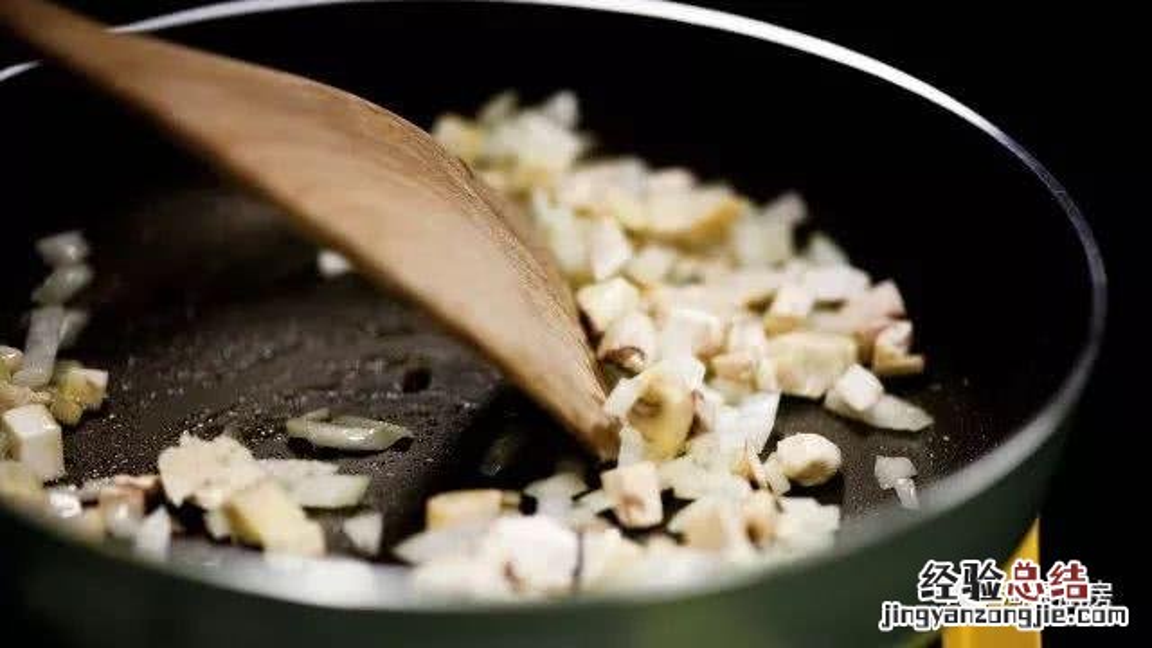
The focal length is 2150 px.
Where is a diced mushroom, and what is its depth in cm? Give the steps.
Location: (207, 470)
Opposite edges: (161, 474), (260, 467)
Size in pixels = sqrt((260 - 161)^2 + (474 - 467)^2) = 99 px
Actual size: about 1.6 cm
Distance = focal length * actual size / size in pixels = 2150 * 1.6 / 99 = 34.7 cm
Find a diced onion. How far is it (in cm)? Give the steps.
Location: (40, 348)
Opposite edges: (29, 386), (53, 306)
Size in pixels = sqrt((53 - 29)^2 + (386 - 306)^2) = 84 px
Actual size: about 1.4 cm
Distance = focal length * actual size / size in pixels = 2150 * 1.4 / 84 = 35.8 cm
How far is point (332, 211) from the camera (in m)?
0.315
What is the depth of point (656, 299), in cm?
38.2
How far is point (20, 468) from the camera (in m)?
0.339
